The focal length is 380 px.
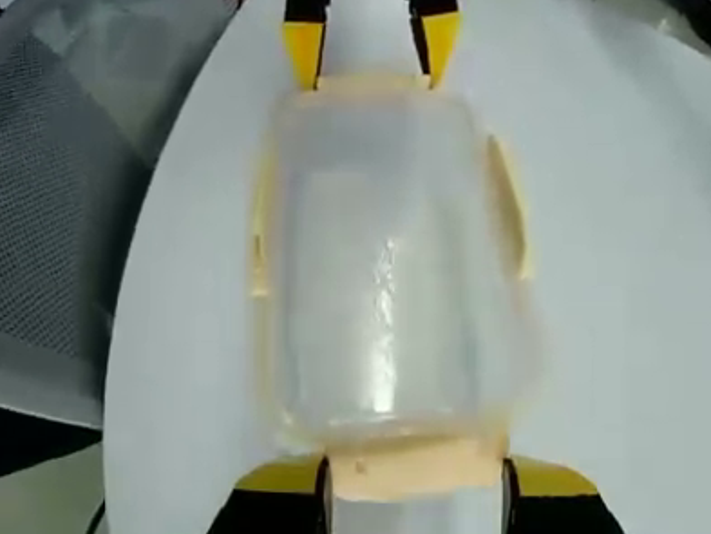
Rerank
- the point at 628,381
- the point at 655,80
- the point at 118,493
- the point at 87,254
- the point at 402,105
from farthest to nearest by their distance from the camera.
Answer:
the point at 655,80, the point at 402,105, the point at 87,254, the point at 628,381, the point at 118,493

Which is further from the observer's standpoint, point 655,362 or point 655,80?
point 655,80

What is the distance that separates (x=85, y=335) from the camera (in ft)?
0.678

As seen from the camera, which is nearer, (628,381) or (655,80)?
(628,381)

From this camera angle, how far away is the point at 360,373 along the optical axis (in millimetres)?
199

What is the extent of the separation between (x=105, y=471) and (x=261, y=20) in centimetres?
43.1

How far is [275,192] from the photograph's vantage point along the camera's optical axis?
0.809 ft

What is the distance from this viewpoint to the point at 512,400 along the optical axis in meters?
0.198

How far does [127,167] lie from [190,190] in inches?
3.48

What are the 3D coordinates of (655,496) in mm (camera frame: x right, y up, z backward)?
(200, -157, -166)

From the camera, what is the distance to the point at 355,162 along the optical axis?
10.22 inches

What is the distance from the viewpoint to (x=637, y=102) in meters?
0.332

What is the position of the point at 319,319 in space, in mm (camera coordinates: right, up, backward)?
(-20, -29, -212)

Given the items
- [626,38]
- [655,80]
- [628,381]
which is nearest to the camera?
[628,381]

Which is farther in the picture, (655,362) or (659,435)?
(655,362)

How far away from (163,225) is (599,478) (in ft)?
1.091

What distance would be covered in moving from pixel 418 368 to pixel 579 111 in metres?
0.300

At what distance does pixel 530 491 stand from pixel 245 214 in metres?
0.225

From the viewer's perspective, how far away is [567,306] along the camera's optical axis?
0.224 metres

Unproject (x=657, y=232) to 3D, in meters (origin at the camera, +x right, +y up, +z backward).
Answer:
(0.256, 0.035, -0.254)

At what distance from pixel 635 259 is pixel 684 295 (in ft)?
0.199

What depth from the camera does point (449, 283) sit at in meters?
0.224

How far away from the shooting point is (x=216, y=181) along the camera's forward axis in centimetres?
25.7
